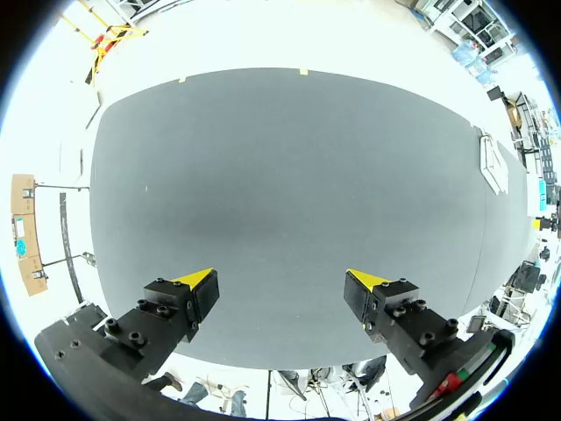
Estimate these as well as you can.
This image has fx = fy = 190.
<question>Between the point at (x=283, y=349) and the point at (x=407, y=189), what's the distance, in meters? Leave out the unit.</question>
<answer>0.428</answer>
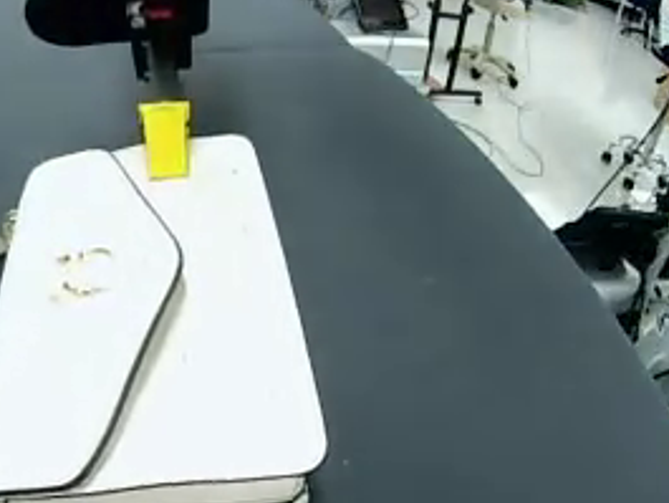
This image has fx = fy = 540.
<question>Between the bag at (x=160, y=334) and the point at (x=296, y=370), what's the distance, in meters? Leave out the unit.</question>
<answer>0.057</answer>
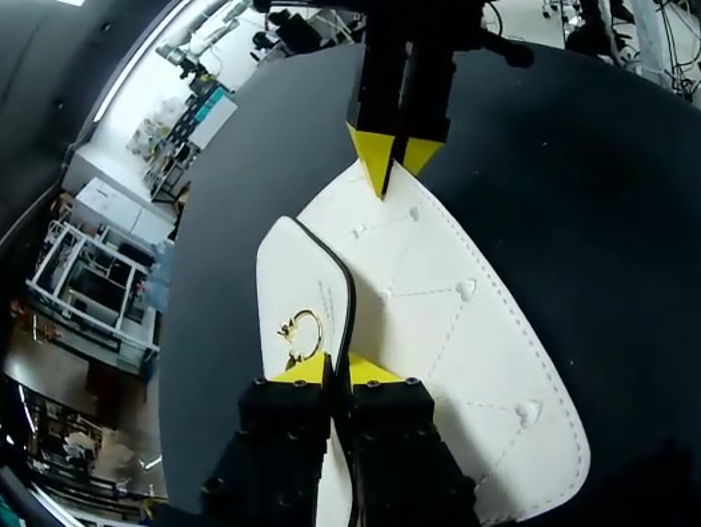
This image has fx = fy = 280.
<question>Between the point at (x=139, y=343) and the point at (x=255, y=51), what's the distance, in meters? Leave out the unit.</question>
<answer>5.026</answer>
